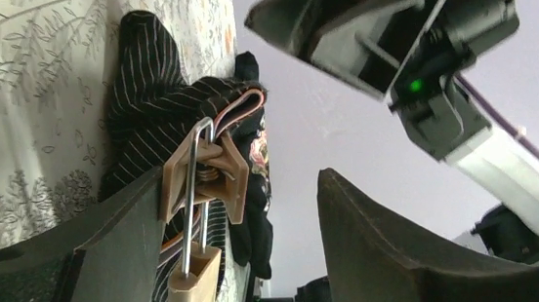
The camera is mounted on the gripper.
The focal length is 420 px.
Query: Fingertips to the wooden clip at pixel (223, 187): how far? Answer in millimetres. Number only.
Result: 9
